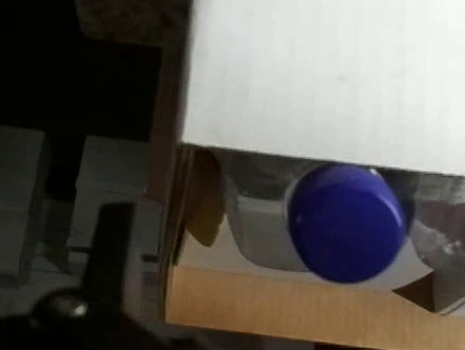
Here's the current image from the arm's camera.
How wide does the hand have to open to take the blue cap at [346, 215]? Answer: Somewhere near 0.030 metres.
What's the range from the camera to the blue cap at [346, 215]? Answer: 0.206 metres, roughly.
